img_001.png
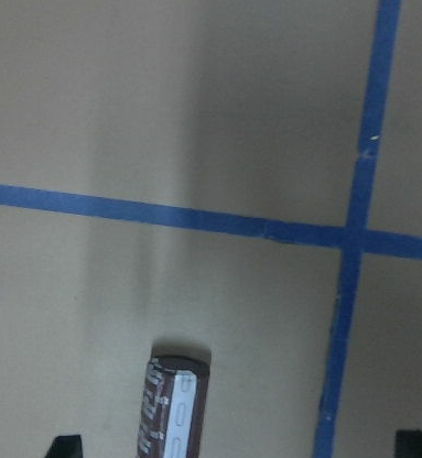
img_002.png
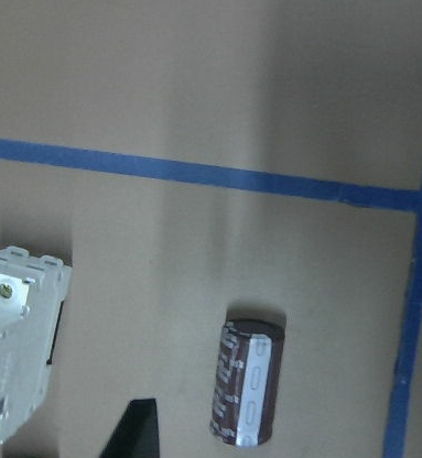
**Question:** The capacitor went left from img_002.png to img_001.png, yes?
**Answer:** Yes.

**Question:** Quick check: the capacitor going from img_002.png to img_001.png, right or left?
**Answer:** Left.

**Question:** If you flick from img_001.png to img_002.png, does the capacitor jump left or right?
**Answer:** Right.

